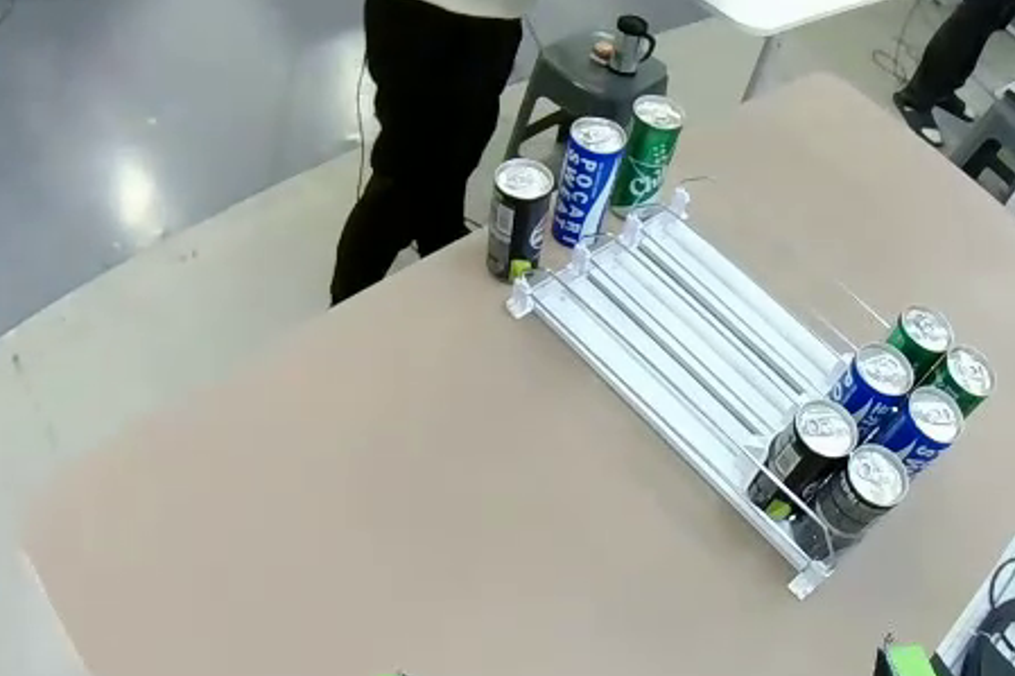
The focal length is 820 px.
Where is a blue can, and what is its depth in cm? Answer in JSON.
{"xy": [878, 376], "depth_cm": 62.1}
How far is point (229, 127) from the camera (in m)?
2.06
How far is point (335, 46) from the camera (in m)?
2.33
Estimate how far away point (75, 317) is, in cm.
165.4
